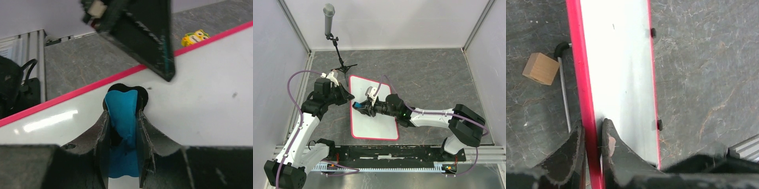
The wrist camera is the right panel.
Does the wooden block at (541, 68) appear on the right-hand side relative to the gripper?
no

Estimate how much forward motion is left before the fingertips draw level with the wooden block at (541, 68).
The wooden block at (541, 68): 12.2 cm.

